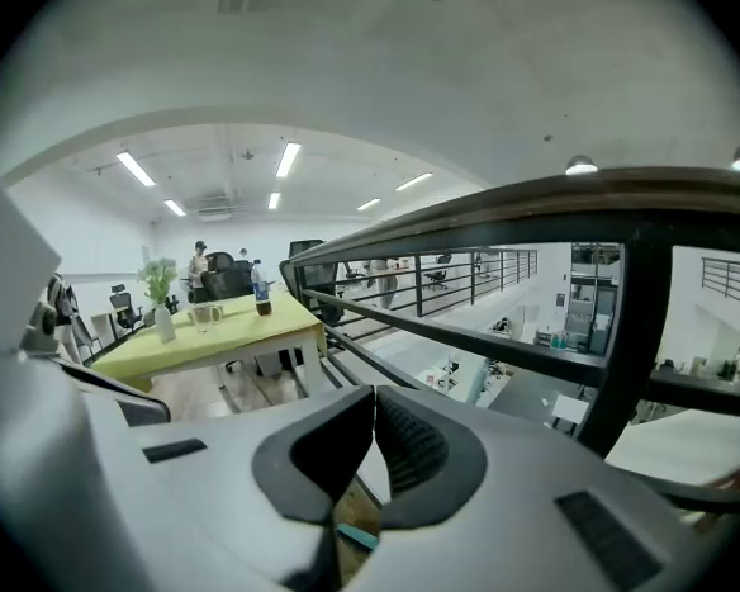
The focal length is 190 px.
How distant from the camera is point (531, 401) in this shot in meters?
3.304

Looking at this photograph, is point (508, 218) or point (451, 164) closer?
point (508, 218)

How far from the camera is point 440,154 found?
1.947 metres

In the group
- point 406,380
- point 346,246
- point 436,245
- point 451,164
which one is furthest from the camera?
point 451,164

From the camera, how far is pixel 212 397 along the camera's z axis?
1.265 metres

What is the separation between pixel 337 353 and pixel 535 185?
6.196ft

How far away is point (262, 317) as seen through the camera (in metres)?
0.714

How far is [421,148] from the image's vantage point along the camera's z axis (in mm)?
1788

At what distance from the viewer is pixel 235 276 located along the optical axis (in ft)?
4.878

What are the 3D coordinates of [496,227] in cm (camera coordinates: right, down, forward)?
(17.0, -9.3, 22.1)

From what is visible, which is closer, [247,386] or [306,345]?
[306,345]

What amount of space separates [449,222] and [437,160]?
2.459 metres

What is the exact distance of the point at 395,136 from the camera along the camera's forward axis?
5.211 feet

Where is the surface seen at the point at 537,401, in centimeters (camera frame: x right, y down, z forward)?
(390.2, 248.9, 324.2)

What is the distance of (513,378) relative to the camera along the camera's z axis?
414.5 centimetres

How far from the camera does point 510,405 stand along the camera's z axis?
3.420m

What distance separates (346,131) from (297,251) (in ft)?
3.958

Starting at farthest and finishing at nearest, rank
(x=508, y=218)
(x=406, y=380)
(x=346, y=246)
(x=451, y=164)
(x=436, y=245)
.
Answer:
1. (x=451, y=164)
2. (x=346, y=246)
3. (x=406, y=380)
4. (x=436, y=245)
5. (x=508, y=218)

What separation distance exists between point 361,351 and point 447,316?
2.115m

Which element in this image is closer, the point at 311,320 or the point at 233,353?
the point at 233,353

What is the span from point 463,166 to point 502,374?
4515 millimetres

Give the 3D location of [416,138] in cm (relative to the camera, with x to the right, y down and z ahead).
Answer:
(49.6, -171.7, 169.5)

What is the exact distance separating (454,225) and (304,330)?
1.725ft
